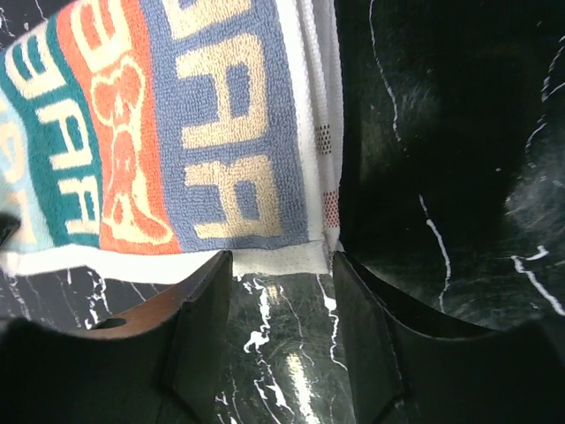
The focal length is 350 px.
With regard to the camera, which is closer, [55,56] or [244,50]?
[244,50]

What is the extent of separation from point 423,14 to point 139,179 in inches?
5.33

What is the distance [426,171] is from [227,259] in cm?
8.4

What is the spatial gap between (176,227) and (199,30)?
85 mm

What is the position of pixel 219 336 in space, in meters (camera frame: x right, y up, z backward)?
(-0.024, -0.043, -0.123)

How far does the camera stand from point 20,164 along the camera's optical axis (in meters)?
0.218

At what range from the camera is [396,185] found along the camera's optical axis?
0.135 metres

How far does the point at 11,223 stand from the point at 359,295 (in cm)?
25.3

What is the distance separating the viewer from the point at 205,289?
0.101 metres

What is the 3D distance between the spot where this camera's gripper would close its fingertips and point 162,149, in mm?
72

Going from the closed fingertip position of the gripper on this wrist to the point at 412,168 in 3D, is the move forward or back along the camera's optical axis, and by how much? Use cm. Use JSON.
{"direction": "back", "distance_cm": 1.9}

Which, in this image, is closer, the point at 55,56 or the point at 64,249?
the point at 55,56

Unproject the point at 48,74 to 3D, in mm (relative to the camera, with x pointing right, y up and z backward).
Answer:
(-123, 73, -177)

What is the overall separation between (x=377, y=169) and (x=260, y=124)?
4.9 cm

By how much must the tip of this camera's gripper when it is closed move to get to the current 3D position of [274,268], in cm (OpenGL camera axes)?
(-0.4, -0.5, -0.8)

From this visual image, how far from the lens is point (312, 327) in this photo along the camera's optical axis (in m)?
0.177

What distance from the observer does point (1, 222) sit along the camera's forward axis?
0.782 feet

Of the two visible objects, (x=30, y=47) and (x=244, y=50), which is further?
(x=30, y=47)

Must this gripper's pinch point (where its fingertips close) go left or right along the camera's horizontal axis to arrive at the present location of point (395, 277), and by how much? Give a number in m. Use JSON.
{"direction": "right", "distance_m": 0.049}

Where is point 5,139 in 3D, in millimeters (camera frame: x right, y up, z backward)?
(-177, 48, -216)

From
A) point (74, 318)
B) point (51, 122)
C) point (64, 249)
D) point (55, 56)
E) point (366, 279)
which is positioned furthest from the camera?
point (74, 318)

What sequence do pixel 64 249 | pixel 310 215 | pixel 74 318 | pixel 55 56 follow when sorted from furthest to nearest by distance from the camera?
pixel 74 318
pixel 64 249
pixel 55 56
pixel 310 215

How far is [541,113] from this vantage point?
10.7 cm

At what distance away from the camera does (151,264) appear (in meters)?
0.180

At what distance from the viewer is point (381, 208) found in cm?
14.1

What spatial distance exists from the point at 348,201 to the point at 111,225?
12.6cm

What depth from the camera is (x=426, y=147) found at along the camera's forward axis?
126 millimetres
